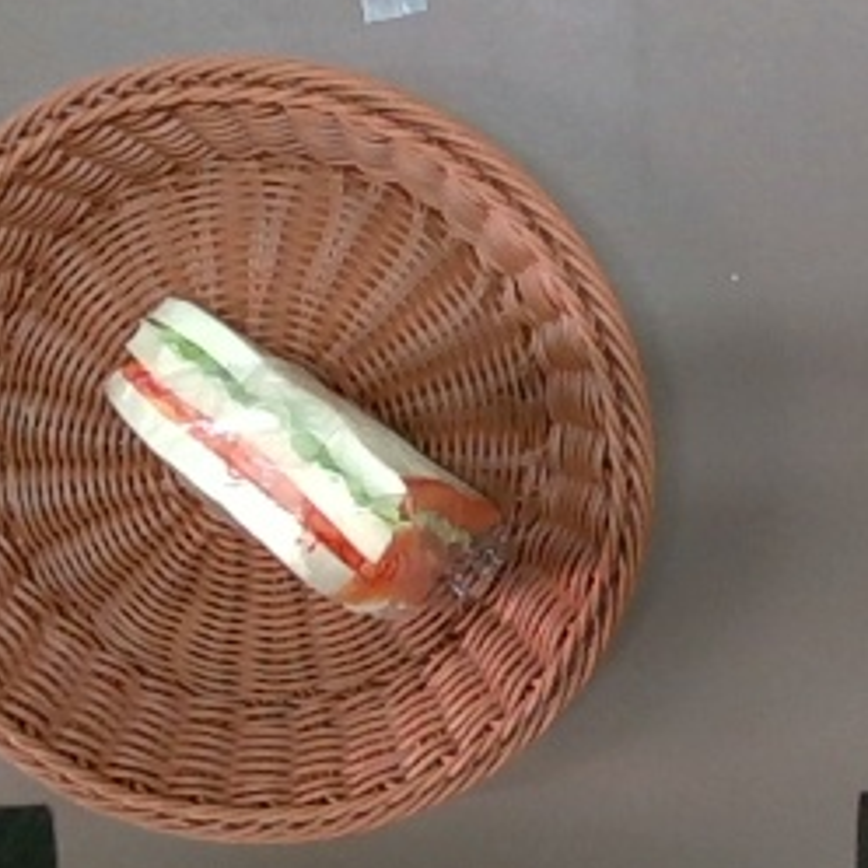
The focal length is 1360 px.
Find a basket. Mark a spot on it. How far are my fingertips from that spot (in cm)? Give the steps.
Where the fingertips would meet: at (448, 755), depth: about 16.3 cm
Basket: at (19, 621), depth: about 53.3 cm
Forward = object depth - fingertip depth = 53.3 - 16.3 = 37.0 cm
Right of the fingertips: about -19.7 cm
Down from the fingertips: about 6.6 cm
Total distance = sqrt(forward^2 + right^2 + down^2) = sqrt(37.0^2 + (-19.7)^2 + 6.6^2) = 42.4 cm
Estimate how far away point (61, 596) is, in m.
0.54
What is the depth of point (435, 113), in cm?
47.3
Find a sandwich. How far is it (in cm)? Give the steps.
Pixel: (302, 460)
Edges: (255, 536), (348, 404)
Size in pixels = sqrt((348 - 255)^2 + (536 - 404)^2) = 161 px
Real size: about 5.2 cm
Depth = focal length * real size / size in pixels = 1360 * 5.2 / 161 = 43.9 cm
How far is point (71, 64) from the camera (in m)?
0.52
